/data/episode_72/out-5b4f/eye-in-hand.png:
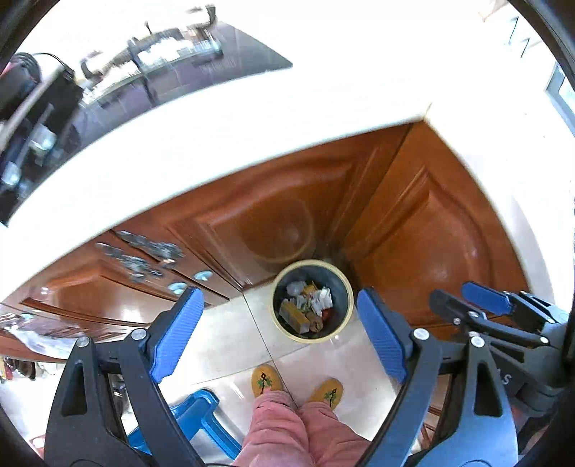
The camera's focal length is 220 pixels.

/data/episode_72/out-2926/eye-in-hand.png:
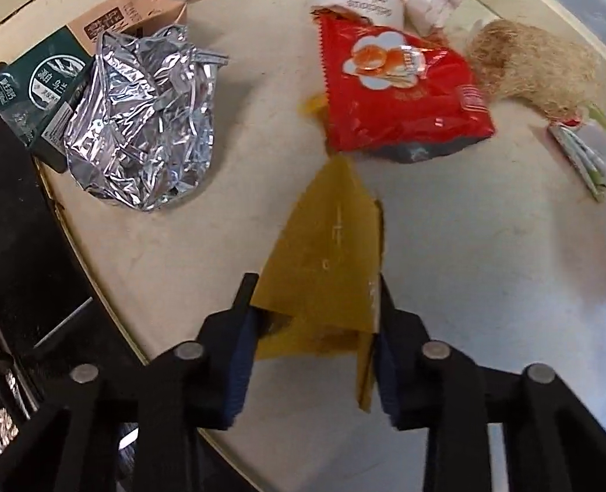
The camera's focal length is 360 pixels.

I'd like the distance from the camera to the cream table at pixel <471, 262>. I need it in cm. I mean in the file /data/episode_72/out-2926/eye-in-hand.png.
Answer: 17.5 cm from the camera.
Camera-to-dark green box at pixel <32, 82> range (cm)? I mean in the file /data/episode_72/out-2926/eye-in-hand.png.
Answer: Maybe 12.6 cm.
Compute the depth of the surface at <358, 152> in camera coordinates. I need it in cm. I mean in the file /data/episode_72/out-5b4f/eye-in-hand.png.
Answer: I'd estimate 28.6 cm.
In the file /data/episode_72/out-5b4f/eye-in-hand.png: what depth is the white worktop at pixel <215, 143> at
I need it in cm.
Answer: 18.2 cm or so.
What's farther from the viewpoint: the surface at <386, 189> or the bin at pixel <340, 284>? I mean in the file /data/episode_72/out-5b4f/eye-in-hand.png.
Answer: The bin at pixel <340, 284>, by depth.
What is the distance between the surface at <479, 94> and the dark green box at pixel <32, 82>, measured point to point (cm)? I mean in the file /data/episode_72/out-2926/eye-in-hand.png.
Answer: Around 23.6 cm, point to point.
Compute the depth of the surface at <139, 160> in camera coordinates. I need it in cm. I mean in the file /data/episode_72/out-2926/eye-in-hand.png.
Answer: Maybe 13.7 cm.
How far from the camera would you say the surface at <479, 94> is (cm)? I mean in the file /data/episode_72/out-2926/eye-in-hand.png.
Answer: The surface at <479, 94> sits about 16.6 cm away.
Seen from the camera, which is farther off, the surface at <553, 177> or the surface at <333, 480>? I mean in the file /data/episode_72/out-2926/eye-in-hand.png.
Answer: The surface at <553, 177> is deeper.
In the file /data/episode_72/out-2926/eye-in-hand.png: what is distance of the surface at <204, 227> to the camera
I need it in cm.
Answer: The surface at <204, 227> sits about 16.5 cm away.
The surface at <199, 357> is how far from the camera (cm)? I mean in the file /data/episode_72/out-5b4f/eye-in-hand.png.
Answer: About 77.5 cm.
